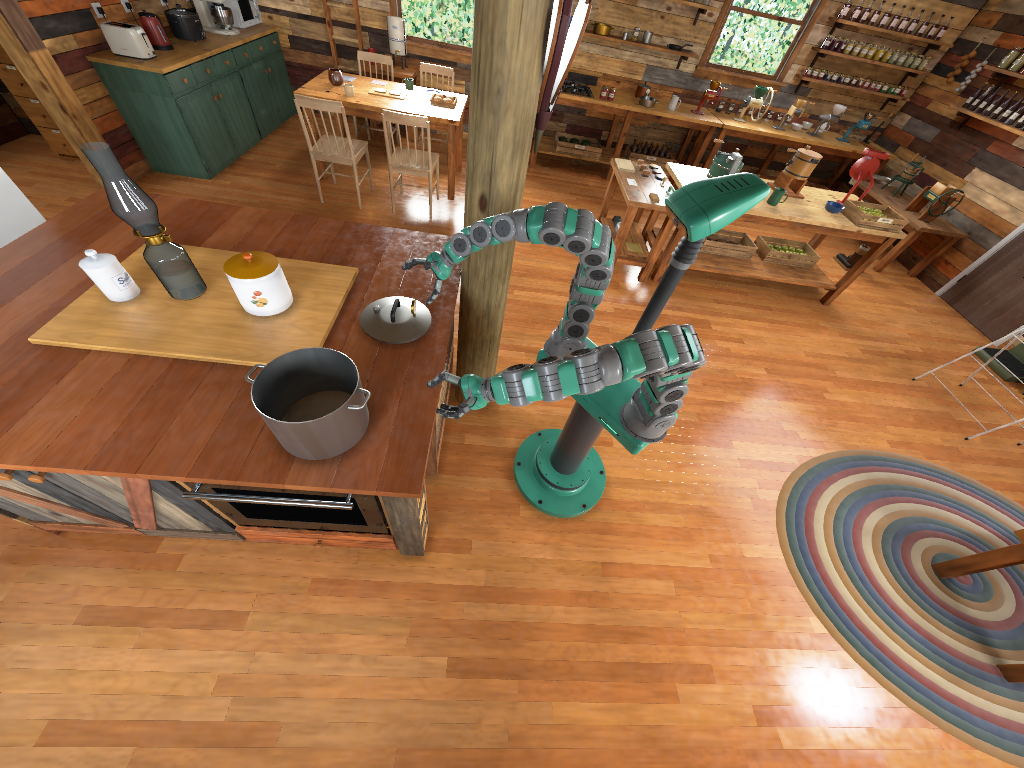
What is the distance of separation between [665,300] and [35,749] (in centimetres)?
257.9

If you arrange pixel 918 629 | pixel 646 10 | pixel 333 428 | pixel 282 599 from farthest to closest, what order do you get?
1. pixel 646 10
2. pixel 918 629
3. pixel 282 599
4. pixel 333 428

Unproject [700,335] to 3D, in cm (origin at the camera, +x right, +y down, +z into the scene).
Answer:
(163.7, -42.1, 317.2)

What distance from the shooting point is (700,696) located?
1.58m

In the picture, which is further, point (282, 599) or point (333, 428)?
point (282, 599)

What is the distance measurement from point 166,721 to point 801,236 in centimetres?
692.5

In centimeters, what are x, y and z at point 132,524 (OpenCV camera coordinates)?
(-156.0, 57.8, 150.2)

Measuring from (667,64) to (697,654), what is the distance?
20.123 ft

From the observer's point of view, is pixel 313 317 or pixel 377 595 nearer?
pixel 313 317

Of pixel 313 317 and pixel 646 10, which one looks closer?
pixel 313 317

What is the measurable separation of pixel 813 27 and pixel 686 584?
20.965 ft

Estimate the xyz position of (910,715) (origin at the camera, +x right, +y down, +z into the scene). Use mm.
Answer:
(1793, 1492, 1644)

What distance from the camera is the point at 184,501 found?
4.239ft

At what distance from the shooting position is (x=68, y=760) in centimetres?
122.0

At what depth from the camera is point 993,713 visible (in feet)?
5.56

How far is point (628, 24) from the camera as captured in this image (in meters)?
4.34

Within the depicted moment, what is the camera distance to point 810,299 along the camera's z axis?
383.1cm

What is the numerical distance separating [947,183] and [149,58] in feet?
25.77

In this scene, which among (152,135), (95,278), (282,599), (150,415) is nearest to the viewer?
(150,415)

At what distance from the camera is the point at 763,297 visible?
372.0 cm

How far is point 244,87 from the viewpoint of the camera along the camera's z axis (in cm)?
392.6

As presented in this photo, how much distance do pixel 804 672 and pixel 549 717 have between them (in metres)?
1.22

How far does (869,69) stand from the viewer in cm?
461.7
